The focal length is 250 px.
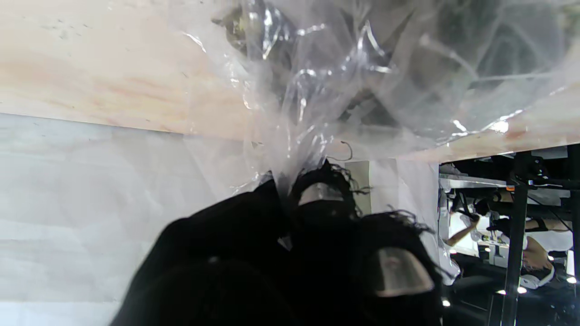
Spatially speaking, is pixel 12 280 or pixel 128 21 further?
pixel 12 280

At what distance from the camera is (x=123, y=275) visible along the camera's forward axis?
13.84 inches

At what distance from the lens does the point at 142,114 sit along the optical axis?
319 mm

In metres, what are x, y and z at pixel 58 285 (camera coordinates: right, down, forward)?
(-0.312, 0.156, 0.328)

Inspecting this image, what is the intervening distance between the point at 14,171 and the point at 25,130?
0.059m

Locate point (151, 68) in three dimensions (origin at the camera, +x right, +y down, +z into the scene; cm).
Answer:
(-11.0, -8.0, 19.5)

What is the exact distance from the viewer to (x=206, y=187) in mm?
411

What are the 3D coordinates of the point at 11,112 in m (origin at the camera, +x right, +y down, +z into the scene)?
(-0.385, -0.078, 0.334)

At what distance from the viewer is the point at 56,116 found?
1.136ft

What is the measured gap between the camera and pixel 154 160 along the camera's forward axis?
39.6cm

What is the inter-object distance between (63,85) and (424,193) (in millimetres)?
588

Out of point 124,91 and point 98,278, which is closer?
point 124,91

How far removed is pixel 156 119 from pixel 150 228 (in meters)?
0.166

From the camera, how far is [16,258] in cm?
32.0

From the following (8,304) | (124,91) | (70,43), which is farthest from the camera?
(8,304)

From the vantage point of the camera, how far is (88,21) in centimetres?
14.2

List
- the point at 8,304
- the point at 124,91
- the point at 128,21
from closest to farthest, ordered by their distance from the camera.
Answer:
the point at 128,21, the point at 124,91, the point at 8,304

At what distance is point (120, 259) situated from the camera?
1.164ft

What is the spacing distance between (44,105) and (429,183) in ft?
2.118

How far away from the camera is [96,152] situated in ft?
1.223

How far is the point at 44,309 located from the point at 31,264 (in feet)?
0.203

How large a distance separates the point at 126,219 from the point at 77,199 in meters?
0.071
